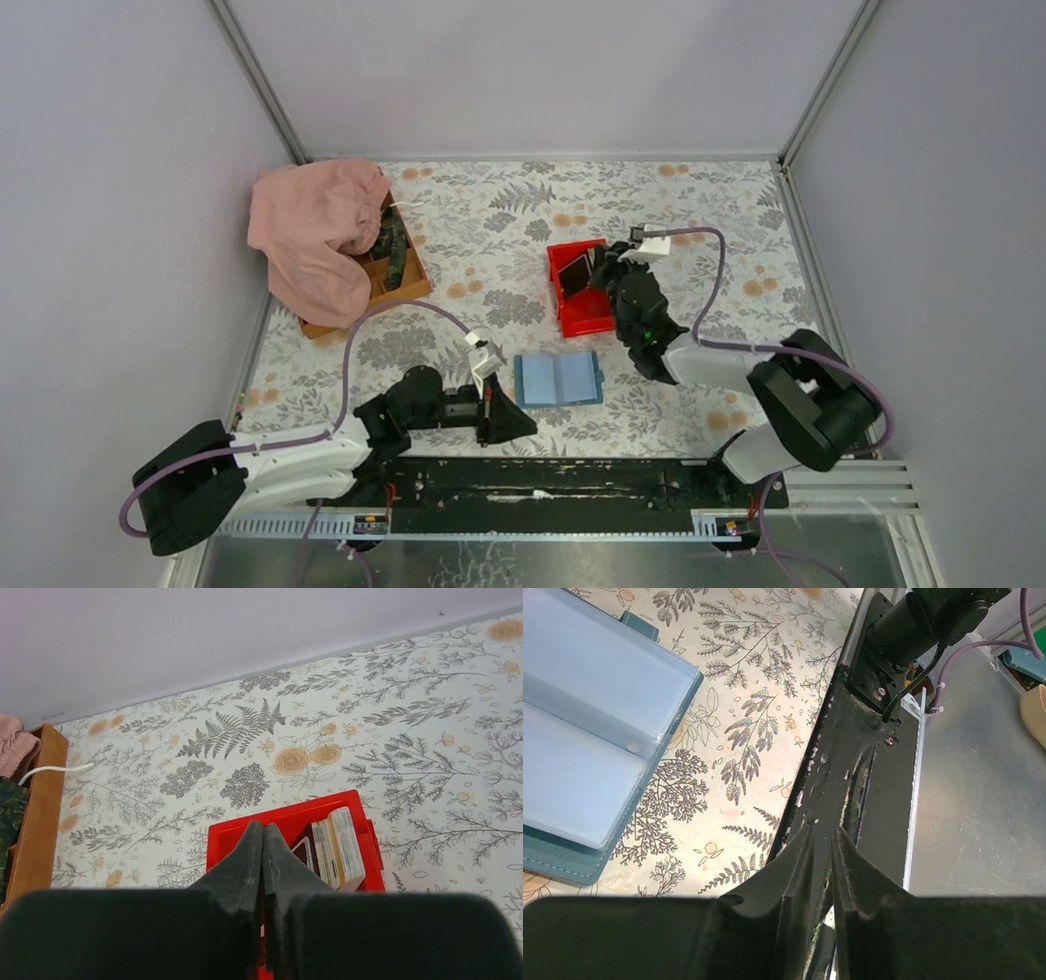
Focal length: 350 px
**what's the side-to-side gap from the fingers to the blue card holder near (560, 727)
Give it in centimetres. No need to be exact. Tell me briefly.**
It's 14 centimetres left.

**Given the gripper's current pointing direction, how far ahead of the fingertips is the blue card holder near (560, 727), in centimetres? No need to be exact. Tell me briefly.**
6 centimetres.

